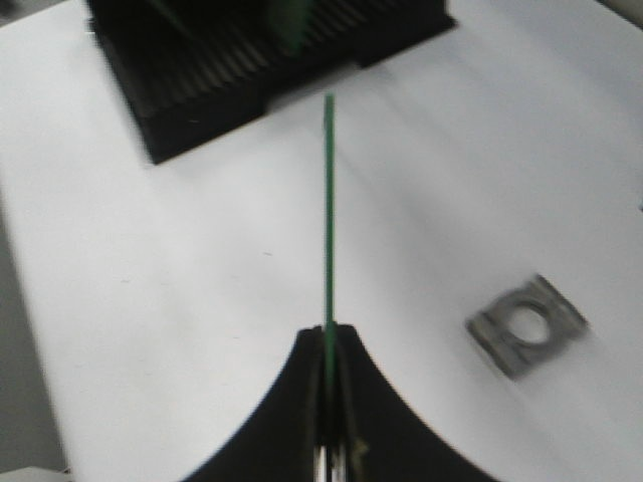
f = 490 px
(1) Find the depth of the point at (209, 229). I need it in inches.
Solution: 13.2 in, roughly.
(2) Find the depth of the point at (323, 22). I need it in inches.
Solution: 15.3 in, roughly.
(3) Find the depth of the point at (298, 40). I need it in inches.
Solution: 14.4 in, roughly.
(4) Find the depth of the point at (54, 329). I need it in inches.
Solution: 12.0 in, roughly.
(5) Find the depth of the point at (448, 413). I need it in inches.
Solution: 10.3 in, roughly.
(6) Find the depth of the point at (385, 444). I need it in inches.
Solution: 2.7 in, roughly.
